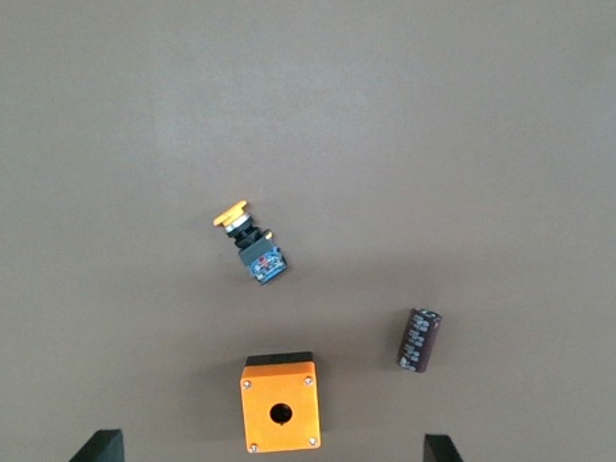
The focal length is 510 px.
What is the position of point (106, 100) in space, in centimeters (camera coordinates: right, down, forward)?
(-19.6, -12.6, 50.3)

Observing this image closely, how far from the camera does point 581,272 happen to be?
534 millimetres

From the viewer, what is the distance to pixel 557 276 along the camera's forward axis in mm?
534

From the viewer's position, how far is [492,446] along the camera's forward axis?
55.6 cm

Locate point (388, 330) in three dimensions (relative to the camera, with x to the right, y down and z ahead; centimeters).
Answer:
(8.5, 10.6, 53.7)

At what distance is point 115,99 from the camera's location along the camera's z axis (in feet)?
1.651

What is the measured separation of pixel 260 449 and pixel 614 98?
0.495 metres

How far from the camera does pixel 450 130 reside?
0.514 meters

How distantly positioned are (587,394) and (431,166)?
12.17 inches

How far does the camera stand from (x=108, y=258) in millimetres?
520

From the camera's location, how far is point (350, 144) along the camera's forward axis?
20.21 inches

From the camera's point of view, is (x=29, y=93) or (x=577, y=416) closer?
(x=29, y=93)

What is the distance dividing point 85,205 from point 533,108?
459 mm

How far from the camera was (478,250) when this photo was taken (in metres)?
0.529

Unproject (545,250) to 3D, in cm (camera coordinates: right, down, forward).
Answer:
(24.9, 2.0, 53.1)

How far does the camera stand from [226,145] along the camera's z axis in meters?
0.511

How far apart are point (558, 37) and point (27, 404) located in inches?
26.17

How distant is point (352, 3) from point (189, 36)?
0.523 ft

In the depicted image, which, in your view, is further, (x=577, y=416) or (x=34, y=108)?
(x=577, y=416)

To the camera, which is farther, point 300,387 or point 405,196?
point 405,196

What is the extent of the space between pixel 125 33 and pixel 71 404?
1.263ft
